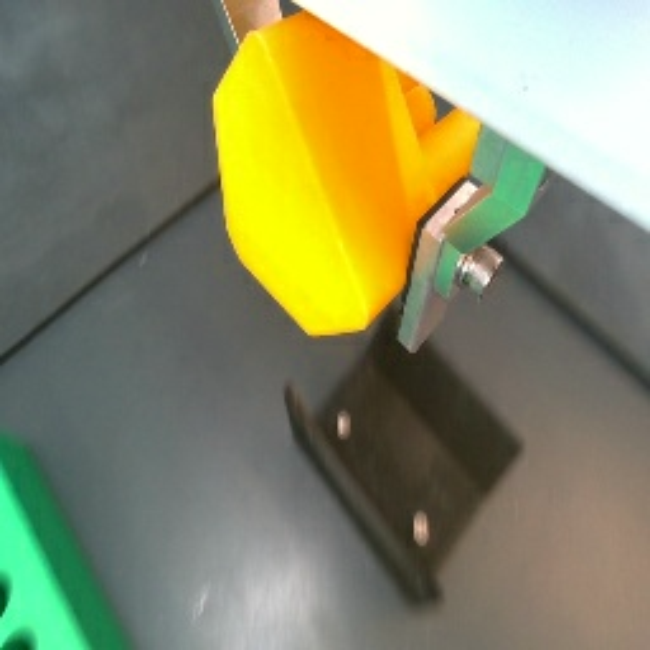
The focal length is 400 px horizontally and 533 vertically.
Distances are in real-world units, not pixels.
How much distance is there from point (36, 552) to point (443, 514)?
257 millimetres

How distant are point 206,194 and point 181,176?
0.095ft

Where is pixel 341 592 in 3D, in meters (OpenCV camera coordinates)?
(0.016, 0.133, 0.265)

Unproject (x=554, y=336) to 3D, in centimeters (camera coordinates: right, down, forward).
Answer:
(19.8, 0.5, 32.9)

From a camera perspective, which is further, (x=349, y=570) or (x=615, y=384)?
(x=615, y=384)

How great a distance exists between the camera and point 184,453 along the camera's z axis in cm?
30.5

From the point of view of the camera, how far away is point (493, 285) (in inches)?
13.80

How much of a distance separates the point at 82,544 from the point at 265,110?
28.2 cm

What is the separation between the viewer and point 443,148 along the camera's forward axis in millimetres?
149

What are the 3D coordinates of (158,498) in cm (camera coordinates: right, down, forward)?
(-11.7, 9.5, 29.2)

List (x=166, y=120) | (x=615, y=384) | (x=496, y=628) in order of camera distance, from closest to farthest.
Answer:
(x=496, y=628)
(x=615, y=384)
(x=166, y=120)

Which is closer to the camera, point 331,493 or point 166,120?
point 331,493

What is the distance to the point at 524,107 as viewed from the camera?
2.52 inches

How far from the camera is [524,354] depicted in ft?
1.065

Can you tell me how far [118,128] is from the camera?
1.160 ft

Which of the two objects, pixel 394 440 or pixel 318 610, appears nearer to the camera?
pixel 318 610

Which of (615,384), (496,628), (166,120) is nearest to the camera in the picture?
(496,628)

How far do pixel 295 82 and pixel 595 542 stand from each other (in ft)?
0.987

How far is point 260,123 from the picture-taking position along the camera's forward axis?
0.115 m

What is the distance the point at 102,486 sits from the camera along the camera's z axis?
297 mm

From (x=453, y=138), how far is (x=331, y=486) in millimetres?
197

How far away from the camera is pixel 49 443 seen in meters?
0.312

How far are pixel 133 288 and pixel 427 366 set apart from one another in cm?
26.5
